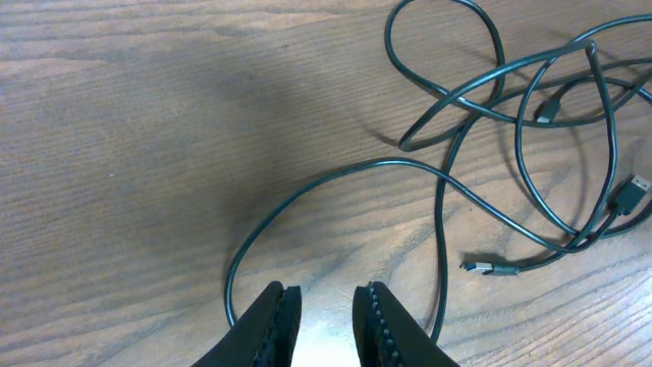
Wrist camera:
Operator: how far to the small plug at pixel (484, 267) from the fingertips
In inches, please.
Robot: About 7.0 inches.
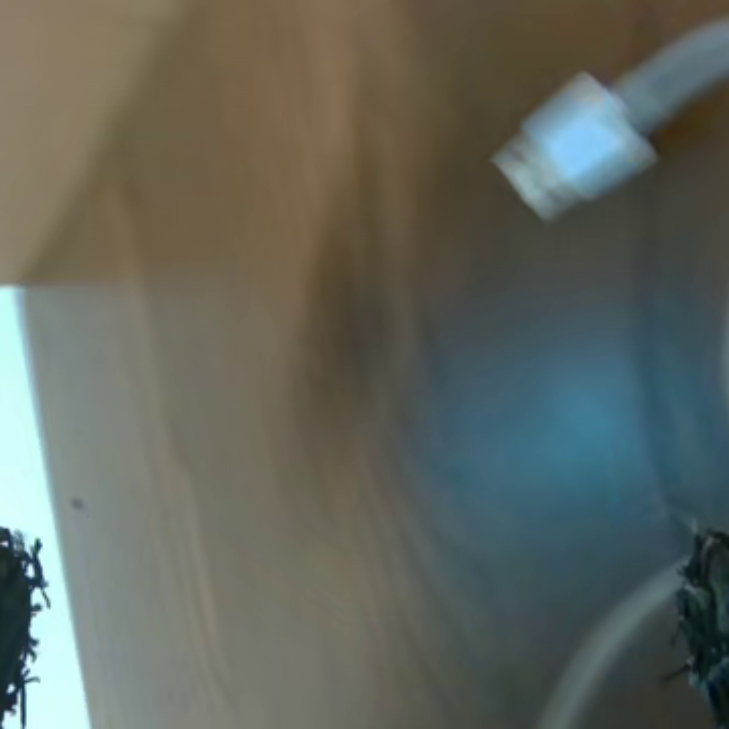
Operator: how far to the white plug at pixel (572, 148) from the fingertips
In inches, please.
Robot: About 3.6 inches.
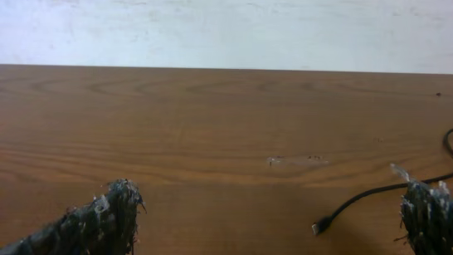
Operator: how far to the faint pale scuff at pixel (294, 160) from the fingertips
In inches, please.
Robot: About 10.7 inches.
